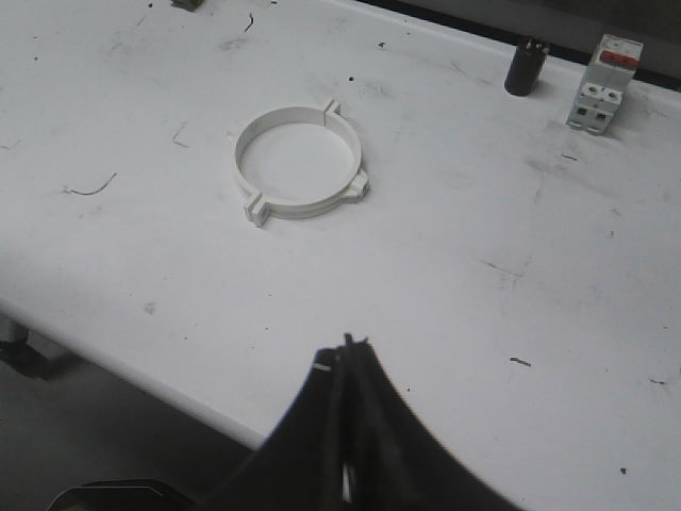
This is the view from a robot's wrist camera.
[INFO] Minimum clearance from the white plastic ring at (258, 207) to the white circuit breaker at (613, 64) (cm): 20
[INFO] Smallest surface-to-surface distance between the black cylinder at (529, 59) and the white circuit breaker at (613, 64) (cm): 4
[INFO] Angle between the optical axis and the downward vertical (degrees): 30
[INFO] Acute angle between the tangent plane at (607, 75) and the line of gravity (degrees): 2
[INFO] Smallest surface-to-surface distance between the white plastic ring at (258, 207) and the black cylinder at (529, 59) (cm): 17
